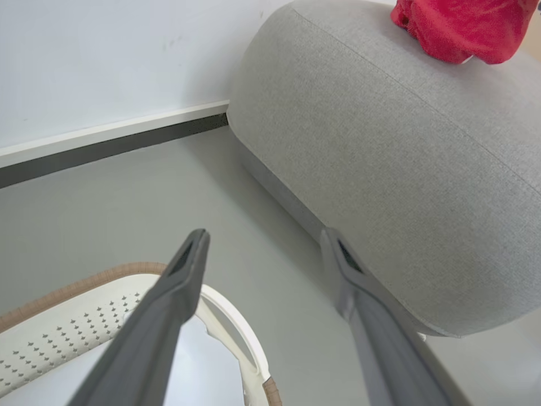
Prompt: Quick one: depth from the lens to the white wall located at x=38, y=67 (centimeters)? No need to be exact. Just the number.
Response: 35

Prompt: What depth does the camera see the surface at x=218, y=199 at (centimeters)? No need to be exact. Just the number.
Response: 56

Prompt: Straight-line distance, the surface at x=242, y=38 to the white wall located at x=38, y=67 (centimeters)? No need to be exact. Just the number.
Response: 37

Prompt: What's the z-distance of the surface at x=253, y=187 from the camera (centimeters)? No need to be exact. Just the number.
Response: 61

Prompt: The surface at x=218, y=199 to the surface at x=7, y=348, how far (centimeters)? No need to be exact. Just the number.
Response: 39

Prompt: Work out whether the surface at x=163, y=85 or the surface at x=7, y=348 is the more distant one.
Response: surface at x=163, y=85

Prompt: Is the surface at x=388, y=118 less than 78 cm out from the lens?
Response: Yes

